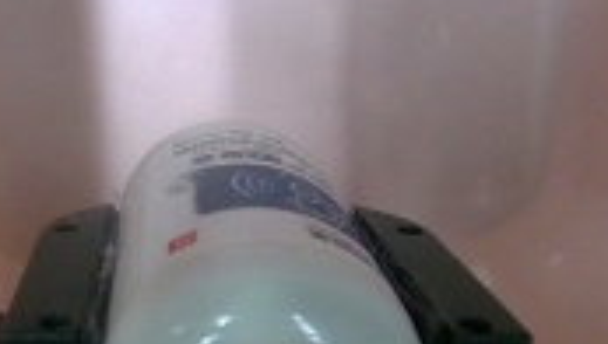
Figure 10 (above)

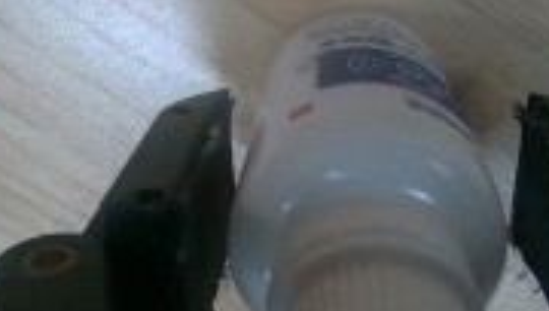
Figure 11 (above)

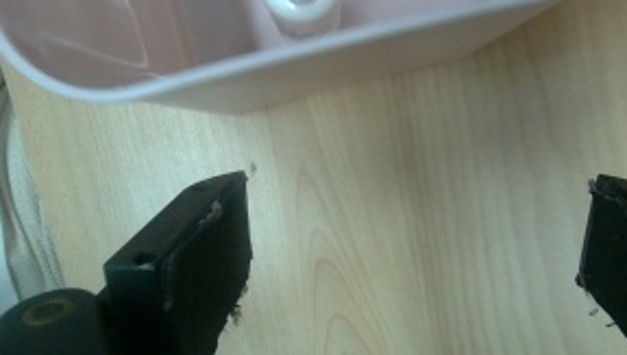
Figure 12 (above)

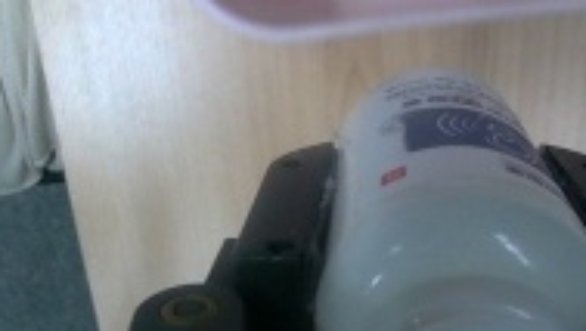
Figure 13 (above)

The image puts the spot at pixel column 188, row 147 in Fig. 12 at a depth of 239 millimeters.
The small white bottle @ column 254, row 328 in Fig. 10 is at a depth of 69 millimeters.
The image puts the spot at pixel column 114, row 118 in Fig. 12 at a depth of 240 millimeters.
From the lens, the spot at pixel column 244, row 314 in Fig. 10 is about 70 millimeters away.
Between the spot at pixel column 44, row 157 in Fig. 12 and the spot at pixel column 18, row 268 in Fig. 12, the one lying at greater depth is the spot at pixel column 18, row 268 in Fig. 12.
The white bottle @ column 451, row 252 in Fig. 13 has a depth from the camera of 64 millimeters.
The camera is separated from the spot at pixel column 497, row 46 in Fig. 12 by 226 millimeters.
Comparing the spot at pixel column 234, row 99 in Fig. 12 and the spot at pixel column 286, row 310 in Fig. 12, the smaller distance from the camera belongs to the spot at pixel column 234, row 99 in Fig. 12.
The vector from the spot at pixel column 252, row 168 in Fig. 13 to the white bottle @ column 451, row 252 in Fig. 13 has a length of 237 millimeters.
